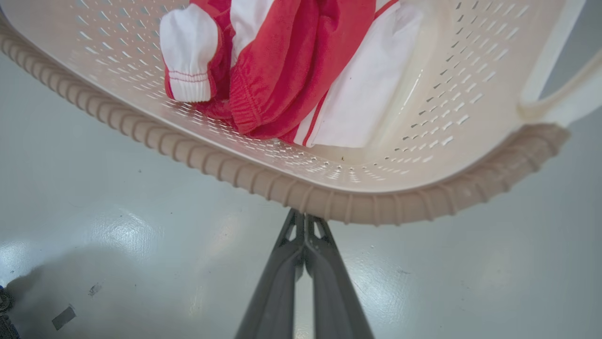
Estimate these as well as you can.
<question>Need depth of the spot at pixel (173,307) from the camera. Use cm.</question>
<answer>26.2</answer>
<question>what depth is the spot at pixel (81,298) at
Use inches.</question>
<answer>11.6</answer>
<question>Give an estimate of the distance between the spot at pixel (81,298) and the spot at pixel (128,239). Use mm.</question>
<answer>127</answer>
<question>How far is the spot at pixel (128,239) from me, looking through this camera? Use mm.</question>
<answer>272</answer>
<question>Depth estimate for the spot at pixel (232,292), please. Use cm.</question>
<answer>24.6</answer>
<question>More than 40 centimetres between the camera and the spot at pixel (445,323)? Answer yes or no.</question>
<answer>No.</answer>
